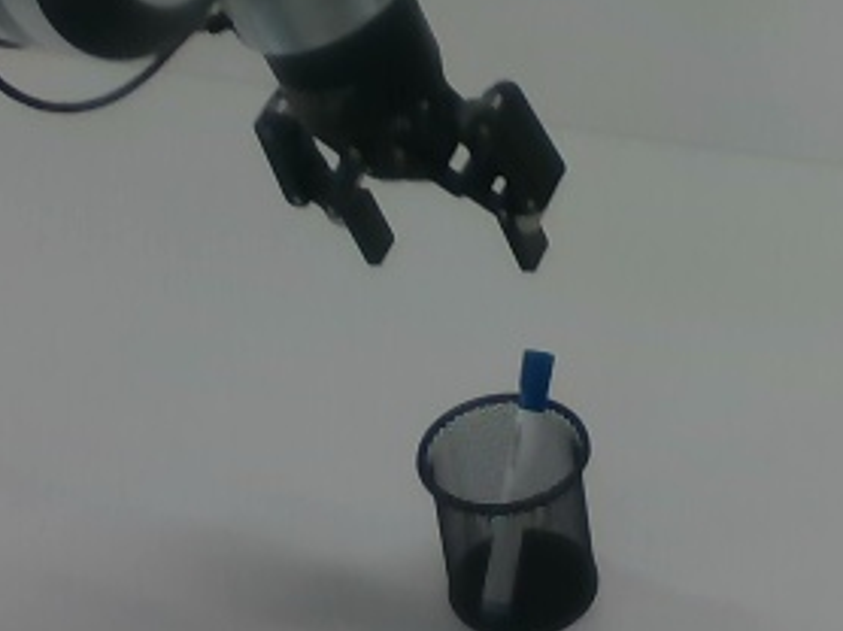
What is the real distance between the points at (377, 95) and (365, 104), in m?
0.007
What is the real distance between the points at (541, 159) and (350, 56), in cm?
11.2
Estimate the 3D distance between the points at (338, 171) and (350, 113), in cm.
7.0
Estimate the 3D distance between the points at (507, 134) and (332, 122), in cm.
8.0
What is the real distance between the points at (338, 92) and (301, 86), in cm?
1.8
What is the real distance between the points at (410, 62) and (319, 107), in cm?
4.6
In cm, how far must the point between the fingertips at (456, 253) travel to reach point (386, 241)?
4.4
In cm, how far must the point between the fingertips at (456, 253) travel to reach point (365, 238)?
4.8
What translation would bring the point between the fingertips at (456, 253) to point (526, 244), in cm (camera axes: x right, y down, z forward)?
3.3, -0.5, -4.0
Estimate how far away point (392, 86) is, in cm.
82.5
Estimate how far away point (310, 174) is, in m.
0.93
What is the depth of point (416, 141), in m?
0.86
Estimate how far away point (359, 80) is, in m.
0.82
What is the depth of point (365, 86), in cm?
82.0
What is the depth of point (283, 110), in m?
0.90
